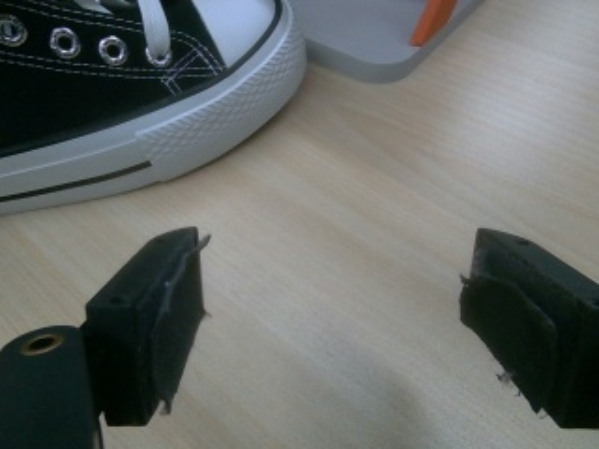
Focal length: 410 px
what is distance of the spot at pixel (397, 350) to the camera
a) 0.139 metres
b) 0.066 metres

a)

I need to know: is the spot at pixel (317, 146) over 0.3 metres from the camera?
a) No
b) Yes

a)

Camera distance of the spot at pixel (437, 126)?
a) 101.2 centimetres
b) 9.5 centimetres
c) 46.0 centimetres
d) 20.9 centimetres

d)

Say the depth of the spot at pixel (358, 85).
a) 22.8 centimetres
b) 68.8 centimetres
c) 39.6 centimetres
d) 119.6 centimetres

a)

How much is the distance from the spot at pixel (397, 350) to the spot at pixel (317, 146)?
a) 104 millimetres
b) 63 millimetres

a)

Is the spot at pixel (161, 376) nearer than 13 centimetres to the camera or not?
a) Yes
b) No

a)

